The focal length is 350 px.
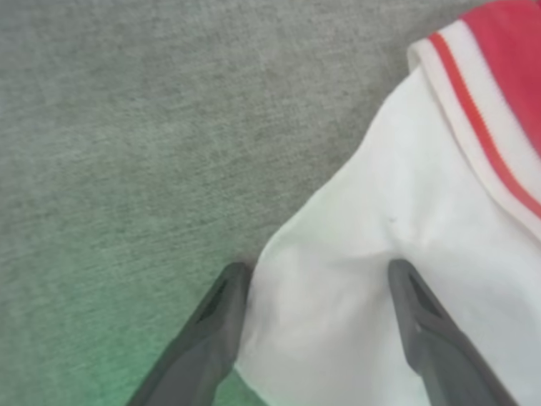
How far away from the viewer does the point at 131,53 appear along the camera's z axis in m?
0.103

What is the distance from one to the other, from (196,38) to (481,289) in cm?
10.8

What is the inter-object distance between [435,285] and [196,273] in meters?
0.069

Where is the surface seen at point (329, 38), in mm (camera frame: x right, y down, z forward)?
(18, -49, 108)

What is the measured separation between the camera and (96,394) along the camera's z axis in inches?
3.78

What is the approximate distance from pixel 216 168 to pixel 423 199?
61mm

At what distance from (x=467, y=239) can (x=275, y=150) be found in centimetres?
6.3

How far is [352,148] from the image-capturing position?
106mm

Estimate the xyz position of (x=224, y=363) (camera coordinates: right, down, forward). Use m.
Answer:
(-0.011, 0.038, 0.081)

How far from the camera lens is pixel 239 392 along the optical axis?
9.9cm

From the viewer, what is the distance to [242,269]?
0.097 metres

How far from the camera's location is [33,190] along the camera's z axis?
99 millimetres

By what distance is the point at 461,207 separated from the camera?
9.8 cm

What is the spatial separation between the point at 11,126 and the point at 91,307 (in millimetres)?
50

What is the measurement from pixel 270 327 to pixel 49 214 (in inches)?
2.54

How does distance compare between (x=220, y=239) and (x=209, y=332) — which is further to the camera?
(x=220, y=239)

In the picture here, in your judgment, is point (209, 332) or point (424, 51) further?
point (424, 51)

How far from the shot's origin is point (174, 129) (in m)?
0.102

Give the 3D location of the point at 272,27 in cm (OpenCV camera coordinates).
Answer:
(0.1, -5.1, 10.7)

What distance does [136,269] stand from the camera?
3.88 inches
